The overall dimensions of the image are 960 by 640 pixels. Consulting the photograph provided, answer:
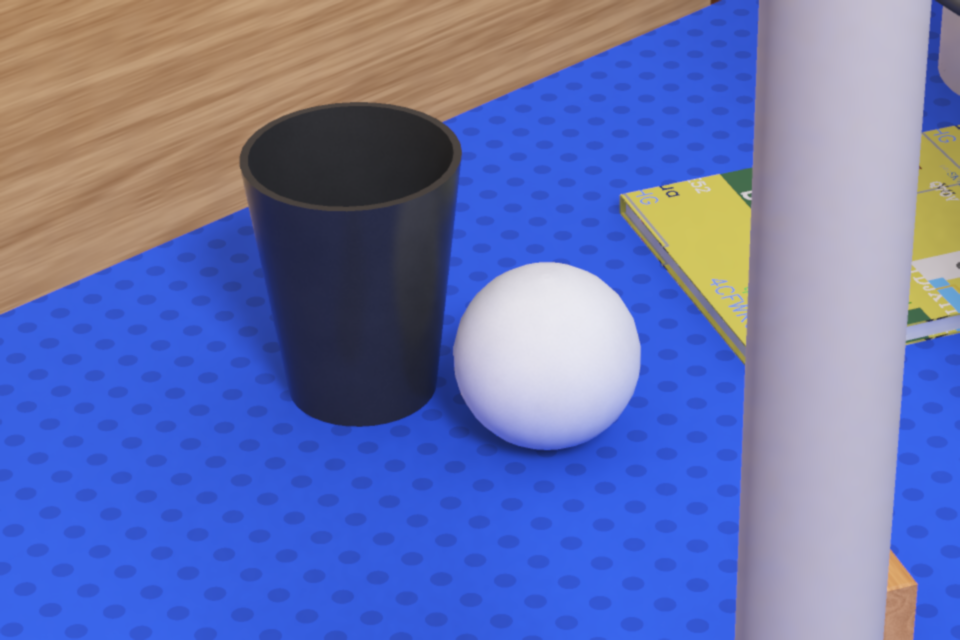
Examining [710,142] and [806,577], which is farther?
[710,142]

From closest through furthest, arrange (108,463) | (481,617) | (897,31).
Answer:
(897,31), (481,617), (108,463)

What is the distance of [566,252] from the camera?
1.10 m

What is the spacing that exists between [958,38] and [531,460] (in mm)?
334

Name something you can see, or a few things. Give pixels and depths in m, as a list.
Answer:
- cup (355, 259): 0.952 m

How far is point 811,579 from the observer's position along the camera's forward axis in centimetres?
51.0

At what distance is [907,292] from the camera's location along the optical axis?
48.6cm

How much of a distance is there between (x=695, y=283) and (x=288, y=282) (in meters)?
0.18

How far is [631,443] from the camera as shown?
0.99m

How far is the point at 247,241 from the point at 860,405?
64.6cm

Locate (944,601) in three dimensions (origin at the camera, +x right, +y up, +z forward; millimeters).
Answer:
(154, -93, 910)

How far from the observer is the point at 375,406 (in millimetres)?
996

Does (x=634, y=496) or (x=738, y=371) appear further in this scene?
(x=738, y=371)

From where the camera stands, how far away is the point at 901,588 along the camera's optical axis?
0.85m

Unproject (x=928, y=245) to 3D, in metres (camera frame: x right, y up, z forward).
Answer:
(0.177, 0.029, 1.083)

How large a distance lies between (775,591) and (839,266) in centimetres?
7.4

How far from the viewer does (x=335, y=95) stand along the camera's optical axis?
1.53 m

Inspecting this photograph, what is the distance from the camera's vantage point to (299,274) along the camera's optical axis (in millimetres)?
962
